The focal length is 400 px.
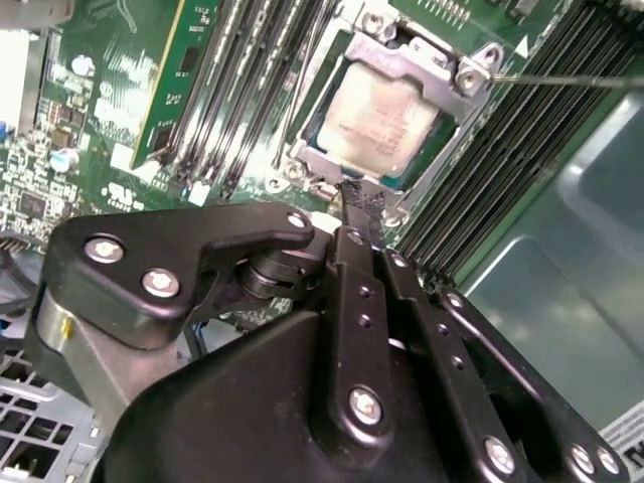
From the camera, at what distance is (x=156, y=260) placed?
0.075 metres

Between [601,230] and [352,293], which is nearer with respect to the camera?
[352,293]

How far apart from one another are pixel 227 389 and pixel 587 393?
13.7cm

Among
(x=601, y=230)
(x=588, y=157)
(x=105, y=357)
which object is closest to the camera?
(x=105, y=357)

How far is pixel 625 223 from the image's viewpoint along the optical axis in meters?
0.153

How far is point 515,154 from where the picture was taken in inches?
7.25

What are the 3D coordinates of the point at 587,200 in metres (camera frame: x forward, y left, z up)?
(0.174, -0.118, 0.017)

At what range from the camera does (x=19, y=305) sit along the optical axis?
20.5 cm

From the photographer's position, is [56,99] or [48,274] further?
[56,99]

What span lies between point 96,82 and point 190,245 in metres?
0.127

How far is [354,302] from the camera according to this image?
8.7 centimetres

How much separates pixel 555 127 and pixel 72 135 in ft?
0.715

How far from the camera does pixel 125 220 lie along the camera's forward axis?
0.080 meters

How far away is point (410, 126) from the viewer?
0.563ft

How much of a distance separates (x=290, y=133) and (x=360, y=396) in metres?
0.137

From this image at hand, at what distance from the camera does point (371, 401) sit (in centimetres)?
6.4

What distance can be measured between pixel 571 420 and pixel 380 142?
12.4 centimetres

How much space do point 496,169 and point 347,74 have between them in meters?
0.085

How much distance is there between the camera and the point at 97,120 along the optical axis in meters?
0.176

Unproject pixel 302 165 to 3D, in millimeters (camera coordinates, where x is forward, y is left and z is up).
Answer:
(182, 8, 34)

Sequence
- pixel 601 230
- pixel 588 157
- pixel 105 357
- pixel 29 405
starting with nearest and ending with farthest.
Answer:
pixel 105 357 < pixel 601 230 < pixel 588 157 < pixel 29 405

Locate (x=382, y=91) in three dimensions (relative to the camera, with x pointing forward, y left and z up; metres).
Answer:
(0.164, -0.026, 0.061)

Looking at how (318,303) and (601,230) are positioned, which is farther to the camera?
(601,230)
